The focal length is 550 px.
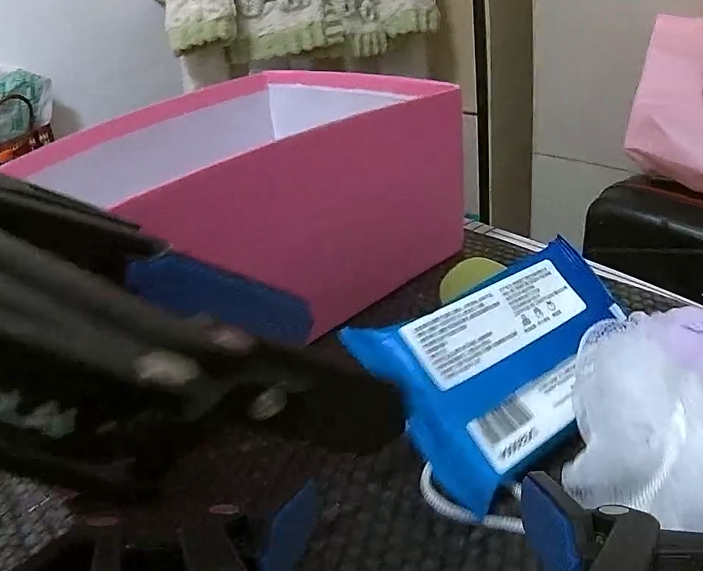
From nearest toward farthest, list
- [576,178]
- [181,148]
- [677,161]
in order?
1. [181,148]
2. [677,161]
3. [576,178]

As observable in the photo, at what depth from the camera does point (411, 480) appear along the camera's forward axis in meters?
0.195

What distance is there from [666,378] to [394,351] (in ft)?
0.303

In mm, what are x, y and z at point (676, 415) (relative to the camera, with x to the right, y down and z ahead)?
(102, 39, 150)

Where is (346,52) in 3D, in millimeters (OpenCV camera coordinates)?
(-19, -464, 1042)

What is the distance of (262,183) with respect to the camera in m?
0.234

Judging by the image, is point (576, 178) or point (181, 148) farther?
point (576, 178)

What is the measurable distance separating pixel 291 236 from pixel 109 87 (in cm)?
136.8

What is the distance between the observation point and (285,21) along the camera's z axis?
93.4cm

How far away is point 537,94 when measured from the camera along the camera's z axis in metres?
0.967

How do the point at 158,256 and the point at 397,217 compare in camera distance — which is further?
the point at 397,217

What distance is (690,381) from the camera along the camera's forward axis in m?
0.160

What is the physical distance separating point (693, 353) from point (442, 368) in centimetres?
9.4

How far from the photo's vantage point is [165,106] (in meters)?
0.386

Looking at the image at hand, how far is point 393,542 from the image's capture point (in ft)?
0.562

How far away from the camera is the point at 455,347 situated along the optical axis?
7.44 inches

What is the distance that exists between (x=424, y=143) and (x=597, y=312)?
0.137 metres

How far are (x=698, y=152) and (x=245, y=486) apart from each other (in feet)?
2.466

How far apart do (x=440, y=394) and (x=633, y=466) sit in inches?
2.64

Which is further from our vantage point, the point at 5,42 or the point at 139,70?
the point at 139,70

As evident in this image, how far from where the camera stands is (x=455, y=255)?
349 mm

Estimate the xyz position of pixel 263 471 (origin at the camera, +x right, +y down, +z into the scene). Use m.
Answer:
(-0.036, 0.072, 0.210)

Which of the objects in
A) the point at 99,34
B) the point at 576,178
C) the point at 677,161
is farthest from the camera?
the point at 99,34
